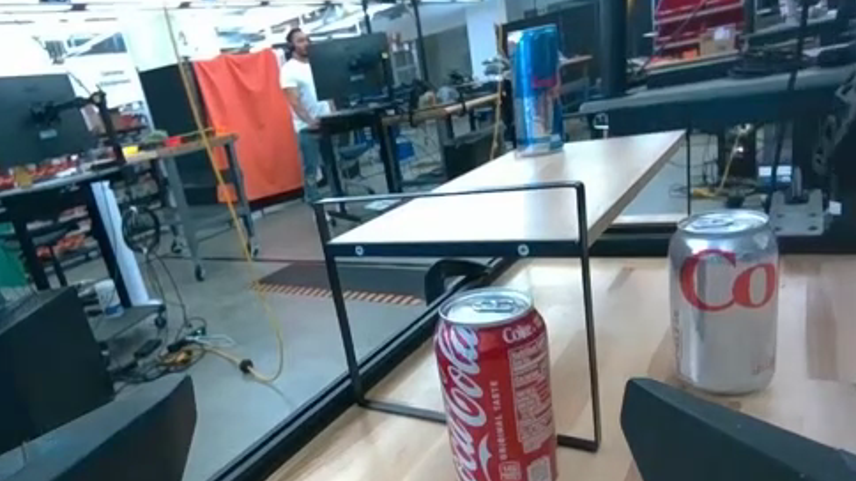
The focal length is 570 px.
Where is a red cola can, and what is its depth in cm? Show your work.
Pixel: (499, 397)
Edge pixels: (445, 401), (550, 389)
Size in the image = sqrt((550 - 445)^2 + (401 - 389)^2) = 106 px
True size ≈ 6.0 cm
Distance from the camera = focal length * true size / size in the image = 570 * 6.0 / 106 = 32.3 cm
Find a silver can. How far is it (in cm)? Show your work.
Pixel: (726, 299)
Edge pixels: (723, 211), (723, 393)
Size in the image = 393 - 211 = 182 px
True size ≈ 12.9 cm
Distance from the camera = focal length * true size / size in the image = 570 * 12.9 / 182 = 40.4 cm
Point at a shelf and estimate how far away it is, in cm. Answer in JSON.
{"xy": [531, 190], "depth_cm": 43.0}
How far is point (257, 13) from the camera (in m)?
4.713
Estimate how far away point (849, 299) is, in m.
0.493
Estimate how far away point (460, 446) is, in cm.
34.9
